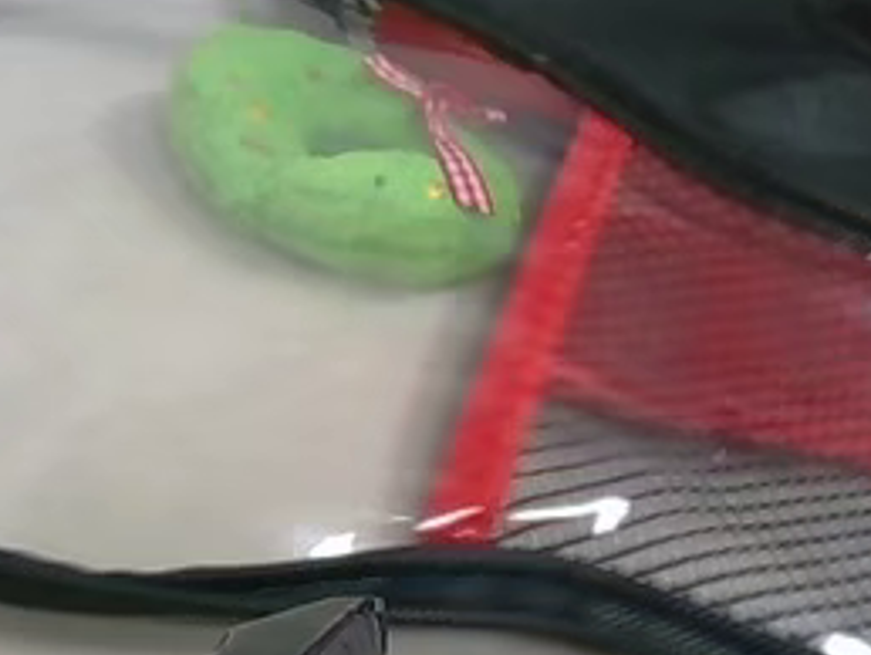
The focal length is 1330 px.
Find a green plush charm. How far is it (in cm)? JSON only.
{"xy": [319, 143], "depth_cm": 25.7}
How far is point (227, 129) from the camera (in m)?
0.248
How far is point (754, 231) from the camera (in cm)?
27.4
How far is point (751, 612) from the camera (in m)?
0.208
